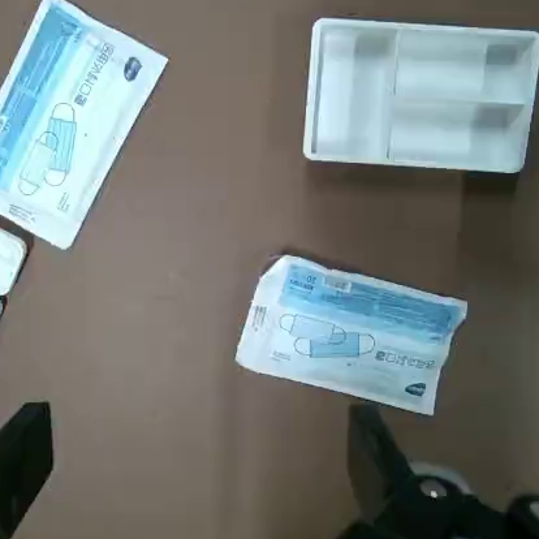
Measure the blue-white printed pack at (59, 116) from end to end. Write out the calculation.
True span ≈ 24.1 cm
Opposite edges: (7, 216), (107, 27)
Span in the image = sqrt((107 - 7)^2 + (216 - 27)^2) = 214 px
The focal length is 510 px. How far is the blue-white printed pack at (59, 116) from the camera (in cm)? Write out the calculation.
Distance = focal length * true span / span in the image = 510 * 24.1 / 214 = 57.4 cm
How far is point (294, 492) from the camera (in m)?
0.63
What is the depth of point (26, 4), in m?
0.55
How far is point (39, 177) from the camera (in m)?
0.57
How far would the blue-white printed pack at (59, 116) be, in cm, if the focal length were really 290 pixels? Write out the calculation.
Distance = focal length * true span / span in the image = 290 * 24.1 / 214 = 32.7 cm
